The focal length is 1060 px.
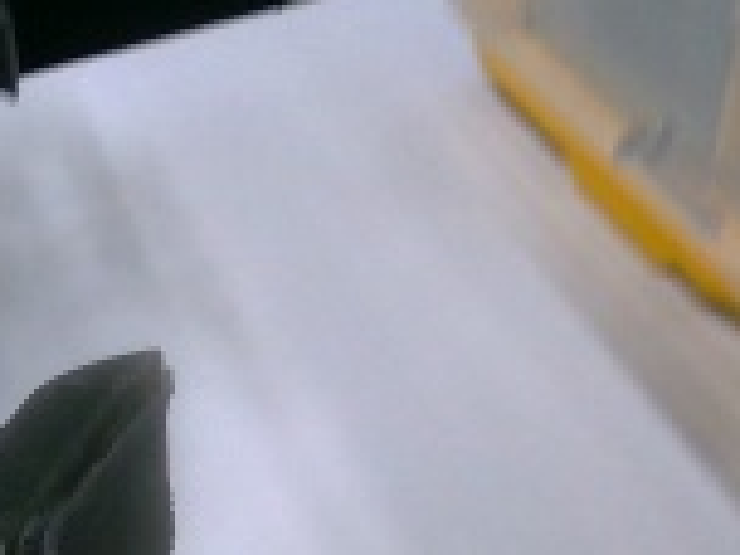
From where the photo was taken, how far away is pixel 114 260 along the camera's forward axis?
0.355m

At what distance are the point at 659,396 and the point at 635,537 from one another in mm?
49

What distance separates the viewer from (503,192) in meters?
0.370

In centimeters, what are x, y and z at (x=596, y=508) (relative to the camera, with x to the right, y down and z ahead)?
(5.9, 6.0, 26.9)

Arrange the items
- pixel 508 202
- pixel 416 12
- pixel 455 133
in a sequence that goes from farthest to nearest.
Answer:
pixel 416 12 → pixel 455 133 → pixel 508 202

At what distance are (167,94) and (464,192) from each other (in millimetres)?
133

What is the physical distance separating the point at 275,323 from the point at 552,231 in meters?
0.097

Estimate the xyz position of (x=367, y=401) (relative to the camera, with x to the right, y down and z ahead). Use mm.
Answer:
(-1, 36, 302)

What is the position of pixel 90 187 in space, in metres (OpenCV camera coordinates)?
(-0.101, -0.032, 0.386)

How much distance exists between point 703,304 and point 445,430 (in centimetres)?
9.2

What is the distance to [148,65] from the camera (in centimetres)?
44.4

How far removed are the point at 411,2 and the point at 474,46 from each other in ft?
0.257

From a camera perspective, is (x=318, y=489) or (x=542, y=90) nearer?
(x=318, y=489)

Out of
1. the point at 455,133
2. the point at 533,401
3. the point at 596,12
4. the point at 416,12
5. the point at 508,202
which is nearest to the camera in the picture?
the point at 533,401

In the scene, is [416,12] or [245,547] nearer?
[245,547]

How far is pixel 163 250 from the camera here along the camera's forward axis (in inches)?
14.09

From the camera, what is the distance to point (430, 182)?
0.376m

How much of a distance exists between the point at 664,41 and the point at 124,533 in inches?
9.67

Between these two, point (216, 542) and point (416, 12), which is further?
point (416, 12)

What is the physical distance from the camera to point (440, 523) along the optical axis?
26.9 cm

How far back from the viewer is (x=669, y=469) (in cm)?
27.7

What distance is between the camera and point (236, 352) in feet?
1.051

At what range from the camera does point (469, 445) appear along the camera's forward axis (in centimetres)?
28.8
